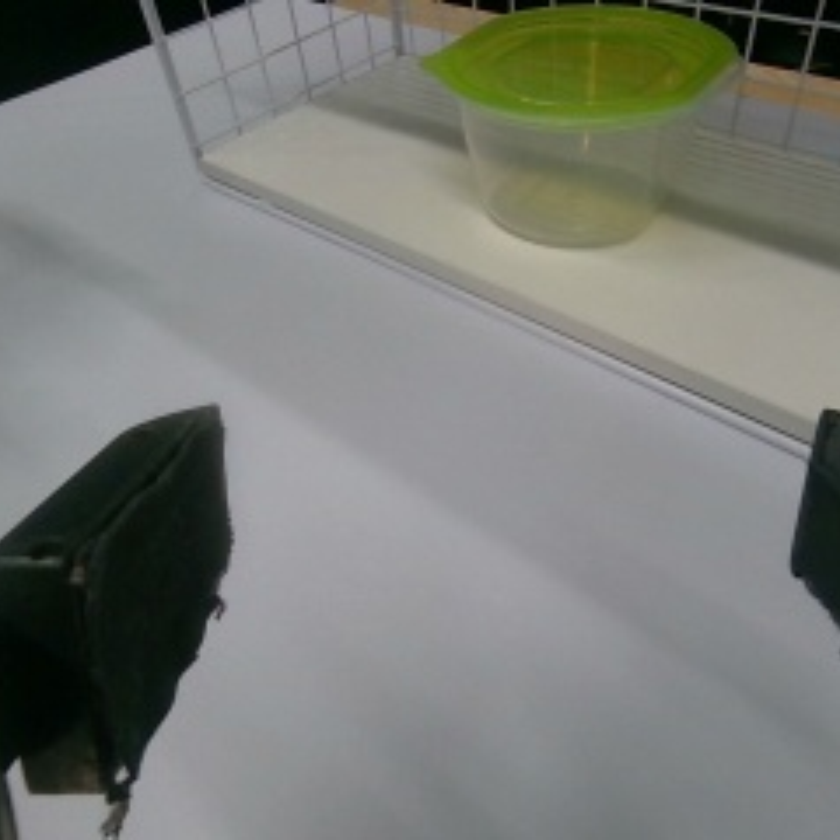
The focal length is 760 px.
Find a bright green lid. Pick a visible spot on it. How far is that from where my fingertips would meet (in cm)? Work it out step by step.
Where the fingertips would meet: at (495, 478), depth ≈ 11.2 cm
Bright green lid: at (565, 64), depth ≈ 29.5 cm
Forward = object depth − fingertip depth = 29.5 − 11.2 = 18.3 cm
Right of the fingertips ≈ 4.2 cm
Down from the fingertips ≈ -14.8 cm
Total distance = √(forward² + right² + down²) = √(18.3² + 4.2² + (-14.8)²) = 23.9 cm
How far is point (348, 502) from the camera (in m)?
0.239
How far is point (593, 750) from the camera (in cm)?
18.0
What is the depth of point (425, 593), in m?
0.213
